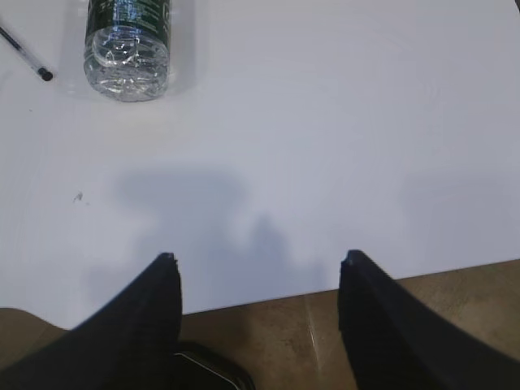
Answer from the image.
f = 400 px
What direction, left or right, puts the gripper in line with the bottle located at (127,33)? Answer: The lateral correction needed for the bottle located at (127,33) is to the left.
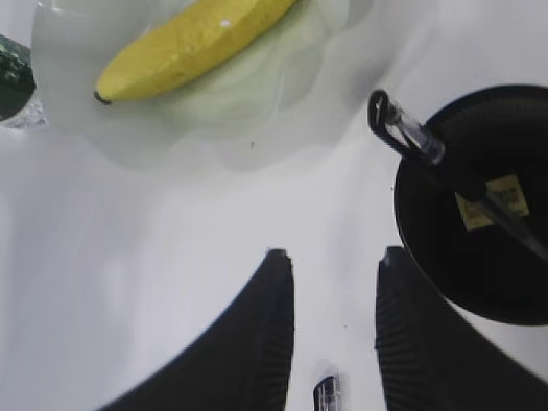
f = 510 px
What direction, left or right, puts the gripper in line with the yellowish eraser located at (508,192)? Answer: The lateral correction needed for the yellowish eraser located at (508,192) is to the right.
